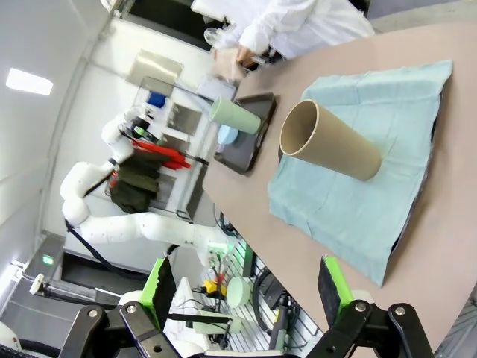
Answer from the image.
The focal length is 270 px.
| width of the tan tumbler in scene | 7 cm |
